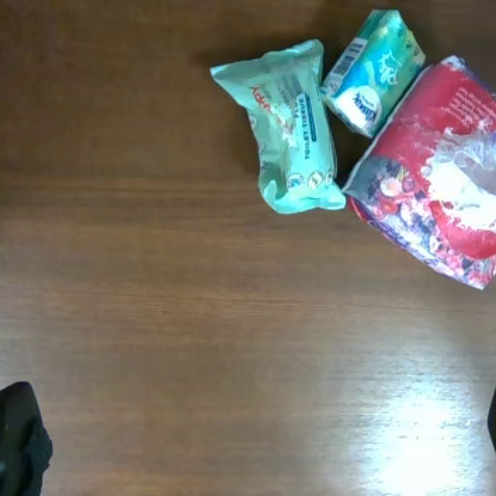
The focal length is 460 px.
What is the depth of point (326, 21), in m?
0.349
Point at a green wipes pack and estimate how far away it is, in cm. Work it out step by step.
Pixel: (271, 82)
Opposite edges: (265, 56), (309, 208)
Size in the image = sqrt((309 - 265)**2 + (208 - 56)**2) = 158 px
Actual size ~ 11.4 cm
Distance from the camera = focal length * actual size / size in the image = 460 * 11.4 / 158 = 33.2 cm
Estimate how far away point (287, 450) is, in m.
0.410
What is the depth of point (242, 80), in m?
0.314
